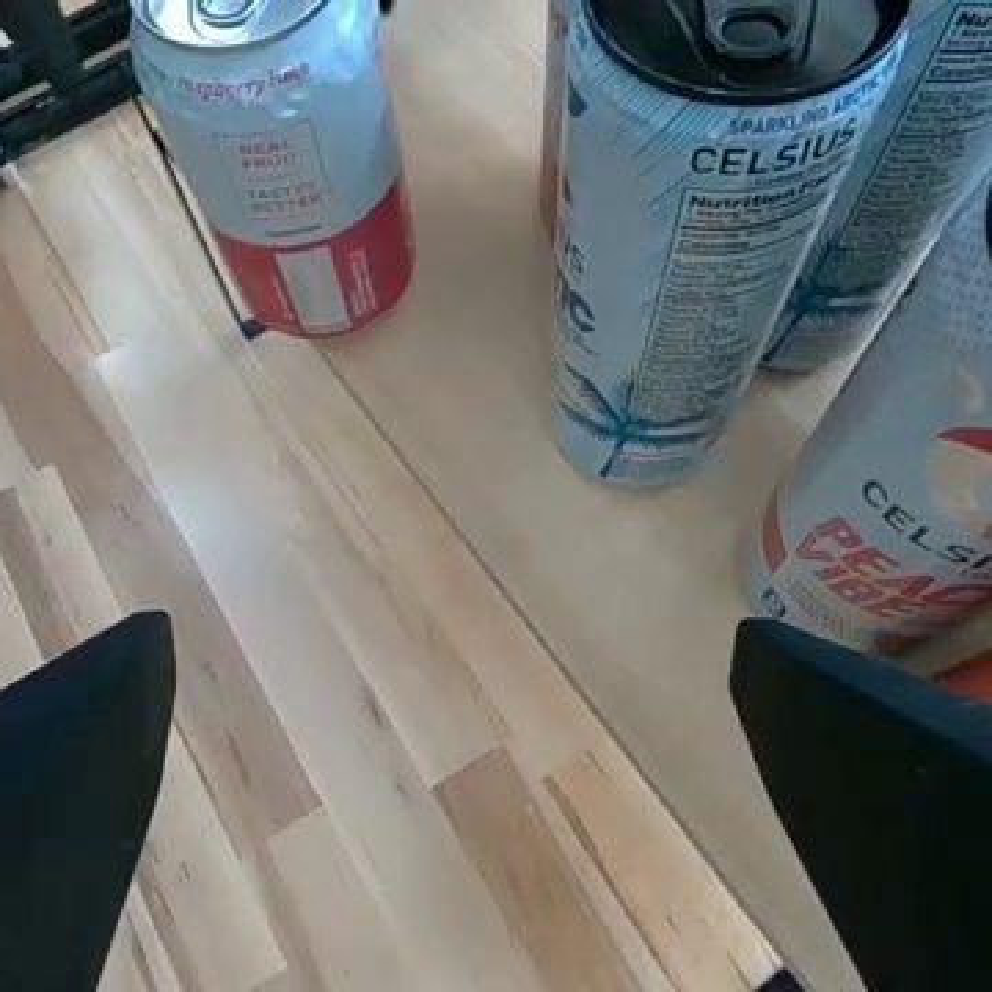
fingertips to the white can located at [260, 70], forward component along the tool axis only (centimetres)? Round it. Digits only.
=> 13
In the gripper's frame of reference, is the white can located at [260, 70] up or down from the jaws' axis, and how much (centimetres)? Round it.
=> 8 up
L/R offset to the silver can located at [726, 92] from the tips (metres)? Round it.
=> 0.04 right
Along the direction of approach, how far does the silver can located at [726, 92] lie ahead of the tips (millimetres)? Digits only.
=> 60
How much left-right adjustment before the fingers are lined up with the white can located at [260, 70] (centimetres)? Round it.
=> 4 left
